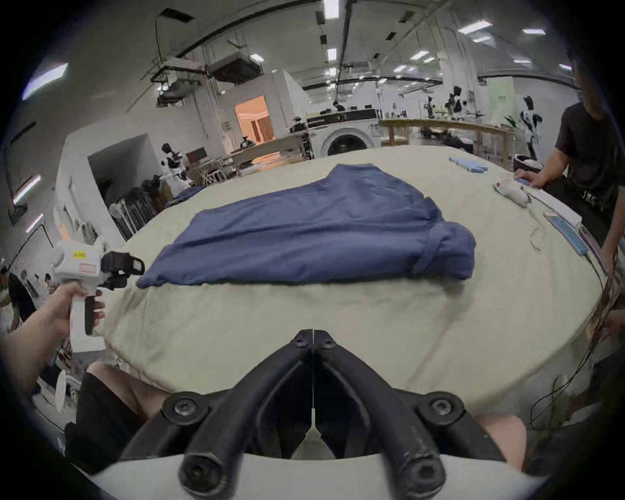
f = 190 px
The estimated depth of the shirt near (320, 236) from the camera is 10.9 in.
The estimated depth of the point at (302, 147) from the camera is 63.0 in.
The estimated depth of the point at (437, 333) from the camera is 5.5 in.
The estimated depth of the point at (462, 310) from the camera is 5.8 in.
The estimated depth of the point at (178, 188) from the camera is 125.9 in.
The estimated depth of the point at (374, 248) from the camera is 8.6 in.
